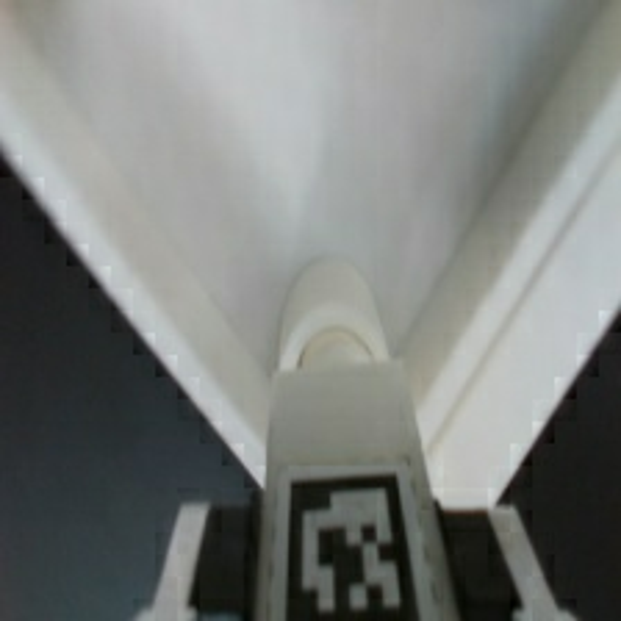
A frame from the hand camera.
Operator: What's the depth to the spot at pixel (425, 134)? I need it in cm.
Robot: 13.3 cm.
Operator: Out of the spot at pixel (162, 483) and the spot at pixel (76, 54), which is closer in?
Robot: The spot at pixel (76, 54).
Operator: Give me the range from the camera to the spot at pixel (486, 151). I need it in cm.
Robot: 13.3 cm.
